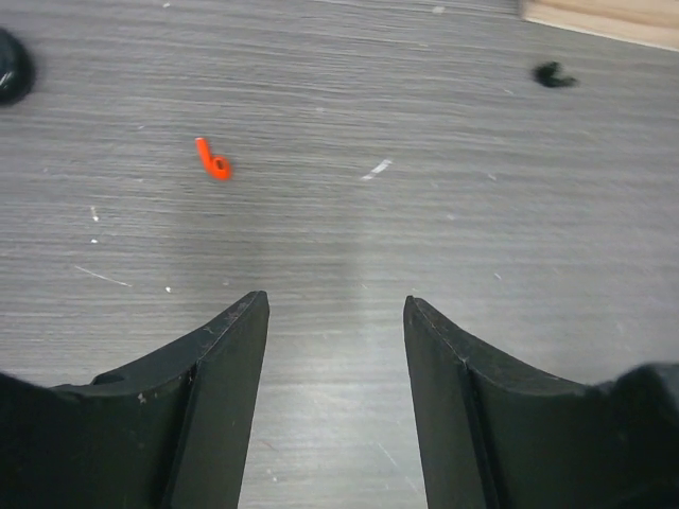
The camera is separated from the spot at 601,329 by 30.1 cm.
The z-distance from the camera to the spot at 398,238 is 28.4 cm.
From the viewpoint of this photo, the spot at 153,95 is 26.7 cm away.
Out of the spot at 612,246 and the spot at 91,227, closest to the camera is the spot at 91,227.
Looking through the camera, the spot at 523,105 is about 29.5 cm away.
Along the camera's viewing axis, the spot at 574,111 is 29.9 cm out.
